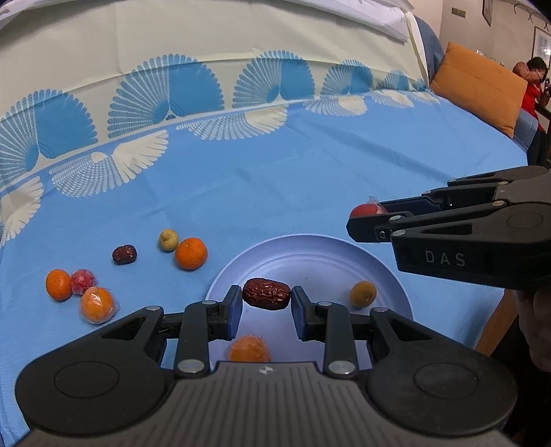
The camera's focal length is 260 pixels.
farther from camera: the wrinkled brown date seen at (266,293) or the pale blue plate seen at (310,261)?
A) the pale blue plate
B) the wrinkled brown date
A)
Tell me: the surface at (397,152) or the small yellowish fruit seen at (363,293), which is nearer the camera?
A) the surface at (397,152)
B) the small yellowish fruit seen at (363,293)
B)
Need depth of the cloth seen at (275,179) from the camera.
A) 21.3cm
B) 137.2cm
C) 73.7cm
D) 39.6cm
D)
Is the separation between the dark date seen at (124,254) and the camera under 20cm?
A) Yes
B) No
B)
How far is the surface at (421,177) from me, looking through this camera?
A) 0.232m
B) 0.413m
B)
